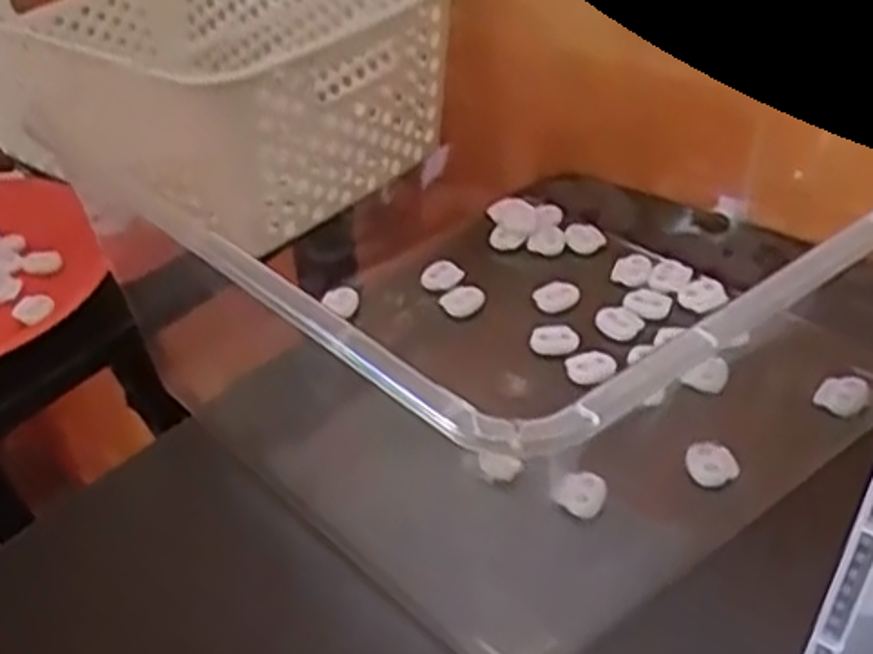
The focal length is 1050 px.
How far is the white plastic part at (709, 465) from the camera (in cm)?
42.9
